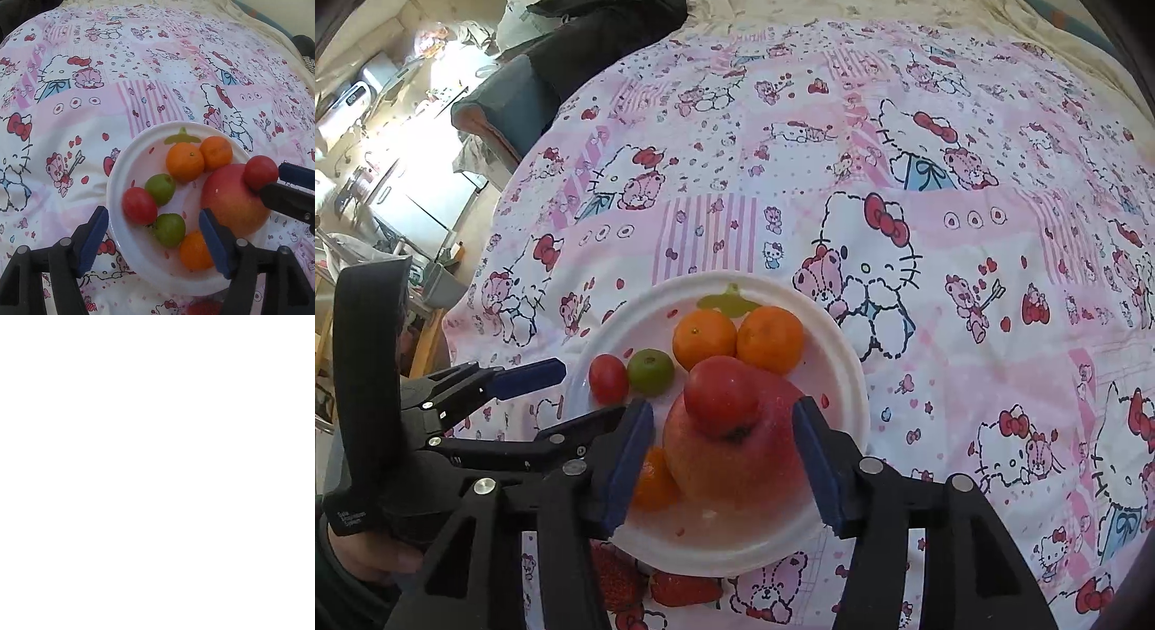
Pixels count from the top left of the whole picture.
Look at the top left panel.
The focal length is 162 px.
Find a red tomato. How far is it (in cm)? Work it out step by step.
Position in the image: (139, 206)
Edge pixels: (124, 191), (154, 221)
Size in pixels = √((154 − 124)² + (221 − 191)²) = 42 px
Physical size ≈ 3.8 cm
Depth = focal length × physical size / size in pixels = 162 × 3.8 / 42 = 14.7 cm
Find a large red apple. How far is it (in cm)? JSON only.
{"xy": [233, 198], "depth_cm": 12.5}
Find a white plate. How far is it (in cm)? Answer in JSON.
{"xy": [125, 251], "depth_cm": 12.0}
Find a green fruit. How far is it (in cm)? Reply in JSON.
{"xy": [169, 233], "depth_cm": 13.8}
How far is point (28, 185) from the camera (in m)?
0.138
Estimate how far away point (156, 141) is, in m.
0.185
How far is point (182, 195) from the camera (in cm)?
18.0
